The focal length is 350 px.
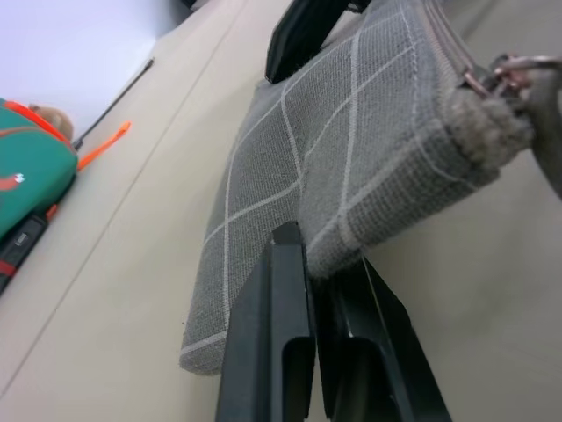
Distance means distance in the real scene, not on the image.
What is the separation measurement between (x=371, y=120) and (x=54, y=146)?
458 millimetres

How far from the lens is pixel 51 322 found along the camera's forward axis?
0.261 metres

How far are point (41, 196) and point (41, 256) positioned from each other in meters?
0.072

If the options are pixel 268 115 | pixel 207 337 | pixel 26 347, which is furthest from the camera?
pixel 26 347

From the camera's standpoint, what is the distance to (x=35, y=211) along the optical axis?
0.390m

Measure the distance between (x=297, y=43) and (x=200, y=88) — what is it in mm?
242

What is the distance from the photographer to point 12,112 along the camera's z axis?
421 millimetres

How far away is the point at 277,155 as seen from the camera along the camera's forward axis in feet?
0.413

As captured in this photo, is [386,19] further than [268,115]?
No

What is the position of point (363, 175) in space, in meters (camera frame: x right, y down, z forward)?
(0.015, -0.007, 0.065)

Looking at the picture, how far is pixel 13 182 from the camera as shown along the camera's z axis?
1.216ft

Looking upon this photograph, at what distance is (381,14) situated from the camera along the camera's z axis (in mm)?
110

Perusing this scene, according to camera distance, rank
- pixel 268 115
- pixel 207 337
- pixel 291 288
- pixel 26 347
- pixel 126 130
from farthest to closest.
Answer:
pixel 126 130 → pixel 26 347 → pixel 268 115 → pixel 207 337 → pixel 291 288

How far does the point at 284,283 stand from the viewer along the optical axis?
2.47 inches

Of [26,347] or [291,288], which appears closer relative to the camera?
[291,288]

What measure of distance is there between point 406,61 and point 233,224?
0.249ft

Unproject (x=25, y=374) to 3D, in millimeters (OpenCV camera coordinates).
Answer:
(-176, 113, 236)

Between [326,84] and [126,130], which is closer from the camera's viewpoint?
[326,84]

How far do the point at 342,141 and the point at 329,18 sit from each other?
0.131 metres

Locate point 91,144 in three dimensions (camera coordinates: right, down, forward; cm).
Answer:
(-29.1, -10.3, 52.9)

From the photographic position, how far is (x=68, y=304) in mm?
262

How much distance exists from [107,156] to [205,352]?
41.4 centimetres

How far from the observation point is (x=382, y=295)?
0.064 metres
